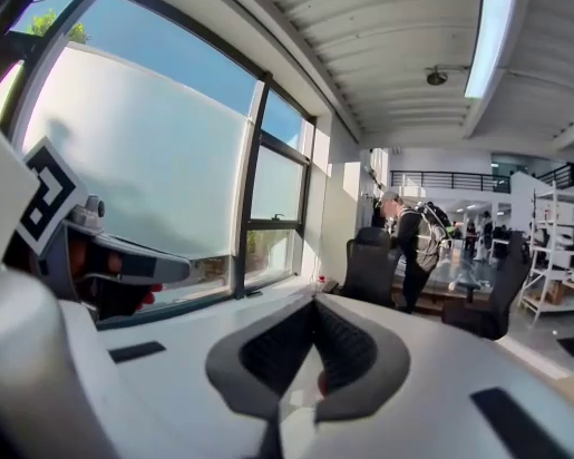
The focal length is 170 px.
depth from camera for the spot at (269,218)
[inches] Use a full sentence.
In camera coordinates, the spot at (269,218) has a depth of 67.2 in.

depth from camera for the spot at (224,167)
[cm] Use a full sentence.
The spot at (224,167) has a depth from the camera of 128.0 cm.

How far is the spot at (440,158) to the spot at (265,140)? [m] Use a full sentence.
The segment joining the spot at (440,158) and the spot at (265,140) has a length of 5.466 m.

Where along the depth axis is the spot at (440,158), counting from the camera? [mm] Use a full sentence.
The spot at (440,158) has a depth from the camera of 3564 mm.

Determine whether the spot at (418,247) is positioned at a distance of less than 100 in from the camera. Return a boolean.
True

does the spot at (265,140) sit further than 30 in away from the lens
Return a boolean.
True

